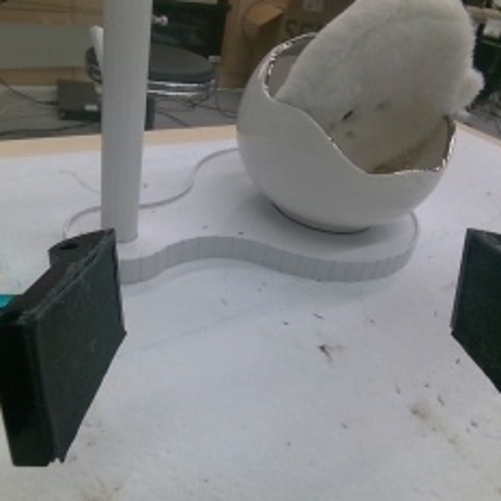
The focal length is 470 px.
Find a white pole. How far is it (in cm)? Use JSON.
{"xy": [125, 112], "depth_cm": 21.9}
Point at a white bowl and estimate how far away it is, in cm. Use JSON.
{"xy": [334, 196], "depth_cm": 26.7}
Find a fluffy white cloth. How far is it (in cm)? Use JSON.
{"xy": [385, 76], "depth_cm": 25.4}
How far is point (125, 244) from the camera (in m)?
0.257
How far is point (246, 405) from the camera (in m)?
0.199
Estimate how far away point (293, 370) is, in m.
0.220
